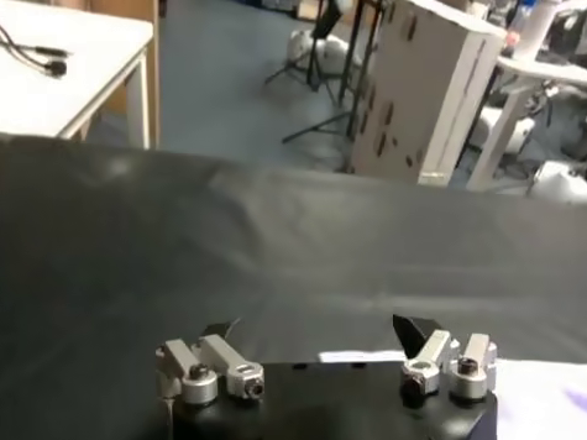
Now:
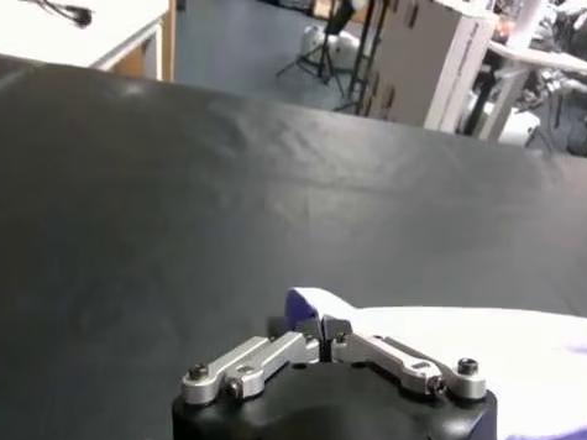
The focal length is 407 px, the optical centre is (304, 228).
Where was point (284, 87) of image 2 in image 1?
[273, 96]
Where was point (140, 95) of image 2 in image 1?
[126, 176]
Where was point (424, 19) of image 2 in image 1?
[424, 32]
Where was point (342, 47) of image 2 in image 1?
[331, 52]
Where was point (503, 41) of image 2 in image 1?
[508, 54]
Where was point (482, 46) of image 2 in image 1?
[490, 64]
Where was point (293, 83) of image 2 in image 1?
[281, 91]
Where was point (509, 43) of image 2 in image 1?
[515, 57]
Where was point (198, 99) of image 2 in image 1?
[197, 174]
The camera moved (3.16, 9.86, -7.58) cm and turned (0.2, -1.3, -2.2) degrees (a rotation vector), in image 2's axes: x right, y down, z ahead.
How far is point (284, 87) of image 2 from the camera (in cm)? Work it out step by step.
In image 1: (273, 96)
Lens distortion: small
Without the rotation = (273, 96) rotated by (-0.2, 1.3, 2.2) degrees = (287, 97)
Disparity in y = 97 - 87 = 10 px
Pixels from centre = 97 - 228 = -131 px
Depth = (focal length * move down - pixels from centre * move ahead) / disparity = (407 * 9.86 - (-131) * (-7.58)) / 10 = (4013.02 - 992.98) / 10 = 3020.04 / 10 = 302.0 cm
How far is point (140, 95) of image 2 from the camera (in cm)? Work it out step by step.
In image 1: (126, 176)
Lens distortion: small
Without the rotation = (126, 176) rotated by (-0.2, 1.3, 2.2) degrees = (139, 171)
Disparity in y = 171 - 95 = 76 px
Pixels from centre = 171 - 228 = -57 px
Depth = (focal length * move down - pixels from centre * move ahead) / disparity = (407 * 9.86 - (-57) * (-7.58)) / 76 = (4013.02 - 432.06) / 76 = 3580.96 / 76 = 47.1 cm
